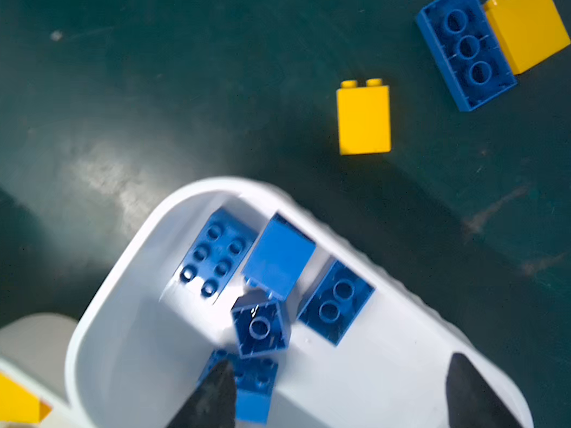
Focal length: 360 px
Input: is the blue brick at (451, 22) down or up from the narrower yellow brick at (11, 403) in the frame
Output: Up.
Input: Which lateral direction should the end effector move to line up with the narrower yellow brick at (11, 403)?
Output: Left.
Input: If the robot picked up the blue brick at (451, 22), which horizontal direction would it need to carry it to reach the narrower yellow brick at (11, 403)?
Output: Left.
